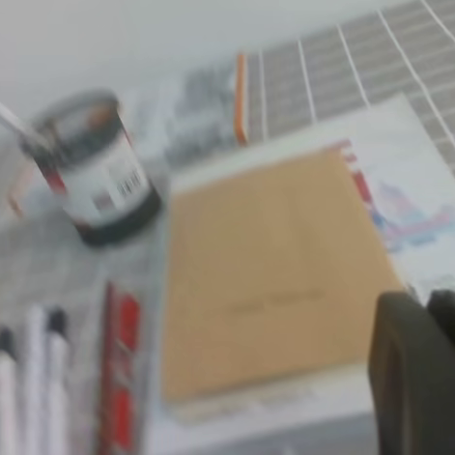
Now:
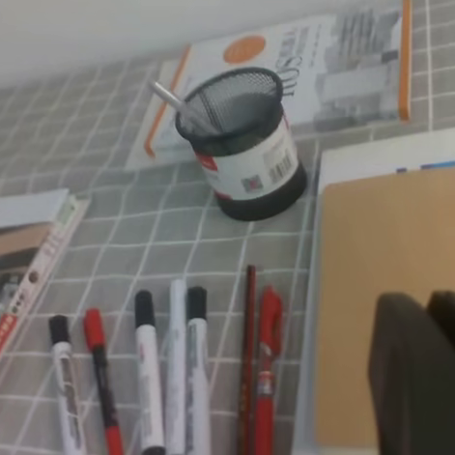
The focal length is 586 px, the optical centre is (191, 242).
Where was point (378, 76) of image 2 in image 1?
[217, 112]
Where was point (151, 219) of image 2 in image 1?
[16, 267]
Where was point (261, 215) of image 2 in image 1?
[117, 237]
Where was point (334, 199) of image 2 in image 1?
[181, 205]
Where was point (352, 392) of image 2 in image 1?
[196, 353]
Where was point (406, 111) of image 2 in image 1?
[242, 133]
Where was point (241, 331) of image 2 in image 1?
[100, 341]
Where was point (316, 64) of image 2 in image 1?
[166, 114]
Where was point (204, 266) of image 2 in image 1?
[66, 293]
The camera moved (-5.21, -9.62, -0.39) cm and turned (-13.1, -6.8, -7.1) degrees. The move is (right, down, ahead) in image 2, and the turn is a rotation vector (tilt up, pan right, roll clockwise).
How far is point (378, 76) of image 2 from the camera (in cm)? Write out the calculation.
In image 1: (217, 112)
Lens distortion: small
Without the rotation = (217, 112) rotated by (13.1, 6.8, 7.1) degrees = (319, -32)
Shift in y = -32 - 76 = -108 px
Pixels from centre = -32 - 242 = -274 px
Depth = (focal length · move down - pixels from centre · move ahead) / shift = (586 · (-9.62) - (-274) · (-0.39)) / (-108) = (-5637.32 - 106.86) / (-108) = -5744.18 / (-108) = 53.2 cm
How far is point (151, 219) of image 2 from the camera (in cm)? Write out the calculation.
In image 1: (16, 267)
Lens distortion: small
Without the rotation = (16, 267) rotated by (13.1, 6.8, 7.1) degrees = (93, 116)
Shift in y = 116 - 219 = -103 px
Pixels from centre = 116 - 242 = -126 px
Depth = (focal length · move down - pixels from centre · move ahead) / shift = (586 · (-9.62) - (-126) · (-0.39)) / (-103) = (-5637.32 - 49.14) / (-103) = -5686.46 / (-103) = 55.2 cm
